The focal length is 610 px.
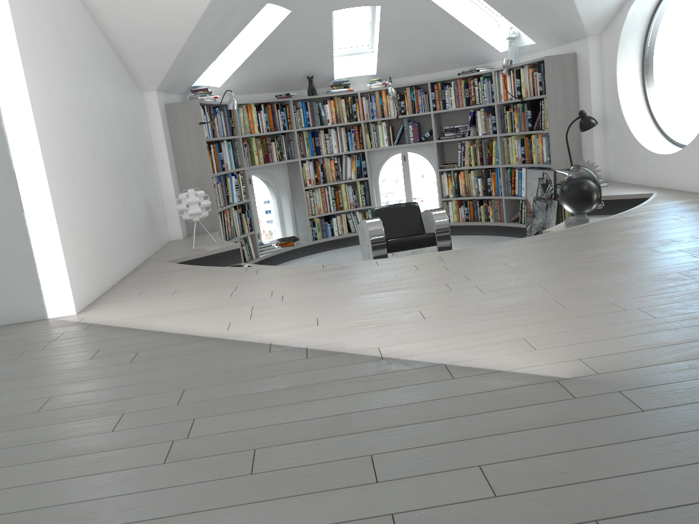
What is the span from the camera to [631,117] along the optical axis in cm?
589

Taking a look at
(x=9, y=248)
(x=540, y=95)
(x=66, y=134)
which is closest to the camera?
(x=9, y=248)

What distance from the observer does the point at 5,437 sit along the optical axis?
6.60 ft

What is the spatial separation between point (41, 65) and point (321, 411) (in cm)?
287

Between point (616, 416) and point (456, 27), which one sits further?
point (456, 27)

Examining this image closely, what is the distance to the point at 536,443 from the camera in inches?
61.5

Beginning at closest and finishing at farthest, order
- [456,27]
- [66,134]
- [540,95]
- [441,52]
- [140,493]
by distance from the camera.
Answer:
[140,493] → [66,134] → [540,95] → [456,27] → [441,52]

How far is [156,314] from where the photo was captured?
3.33 meters

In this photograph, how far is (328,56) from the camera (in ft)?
25.2

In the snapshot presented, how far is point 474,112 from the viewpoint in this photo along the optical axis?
7650mm

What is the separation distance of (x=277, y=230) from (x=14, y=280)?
14.8 m

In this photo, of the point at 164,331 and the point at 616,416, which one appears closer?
the point at 616,416

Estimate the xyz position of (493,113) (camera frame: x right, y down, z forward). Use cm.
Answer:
(177, -160, 745)

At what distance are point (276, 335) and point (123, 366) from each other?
654 millimetres

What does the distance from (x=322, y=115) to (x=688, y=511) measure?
23.5ft

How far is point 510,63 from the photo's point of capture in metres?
6.74

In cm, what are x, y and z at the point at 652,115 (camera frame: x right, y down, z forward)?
(294, -124, 586)

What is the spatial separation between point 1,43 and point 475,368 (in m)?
3.02

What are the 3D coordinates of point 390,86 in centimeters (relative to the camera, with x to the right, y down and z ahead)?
(52, -200, 768)

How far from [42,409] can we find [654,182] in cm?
527

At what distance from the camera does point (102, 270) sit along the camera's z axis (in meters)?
4.08

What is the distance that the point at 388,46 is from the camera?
7674 mm
